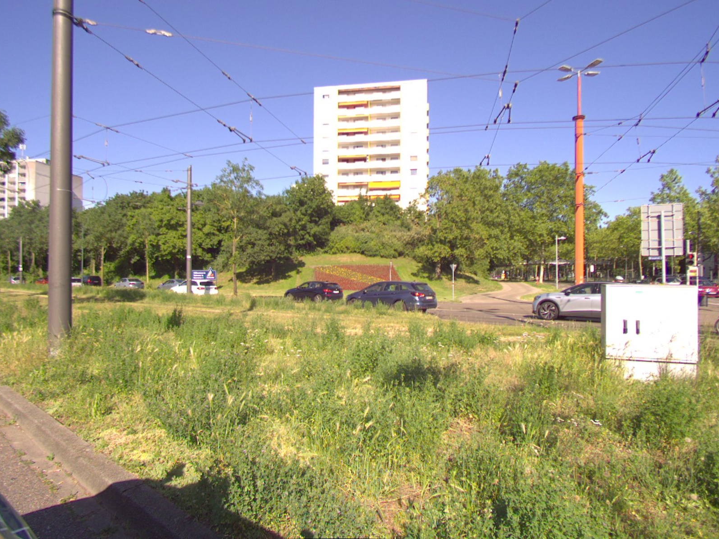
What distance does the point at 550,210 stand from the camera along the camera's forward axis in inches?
2784

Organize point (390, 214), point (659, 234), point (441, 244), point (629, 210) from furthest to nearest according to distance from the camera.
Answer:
point (629, 210)
point (390, 214)
point (441, 244)
point (659, 234)

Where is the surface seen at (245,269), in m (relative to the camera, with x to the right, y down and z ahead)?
(-13.50, 0.00, 52.53)

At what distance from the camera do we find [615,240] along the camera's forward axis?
78.5 m

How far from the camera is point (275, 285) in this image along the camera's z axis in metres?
45.5

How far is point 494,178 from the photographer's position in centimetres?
7712

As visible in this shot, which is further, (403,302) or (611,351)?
(403,302)

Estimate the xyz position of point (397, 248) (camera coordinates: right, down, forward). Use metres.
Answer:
(4.46, -2.48, 53.23)

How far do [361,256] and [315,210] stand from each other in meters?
7.80

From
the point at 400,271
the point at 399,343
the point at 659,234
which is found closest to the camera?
the point at 399,343

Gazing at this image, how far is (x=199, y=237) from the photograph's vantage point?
2083 inches

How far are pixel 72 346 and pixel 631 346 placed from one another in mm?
8402

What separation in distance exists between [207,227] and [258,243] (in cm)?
1495

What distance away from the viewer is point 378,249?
53.5 metres

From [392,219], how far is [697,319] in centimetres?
5479

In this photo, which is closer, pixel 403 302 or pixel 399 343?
pixel 399 343

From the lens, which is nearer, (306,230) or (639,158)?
(639,158)

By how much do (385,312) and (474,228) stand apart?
2952 cm

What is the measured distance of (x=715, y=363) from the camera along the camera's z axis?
725 centimetres

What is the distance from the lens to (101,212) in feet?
121

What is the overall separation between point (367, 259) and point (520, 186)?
34974 mm

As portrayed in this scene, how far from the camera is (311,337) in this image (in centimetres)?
963

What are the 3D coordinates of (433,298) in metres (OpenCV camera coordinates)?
(3.04, 1.15, 18.51)
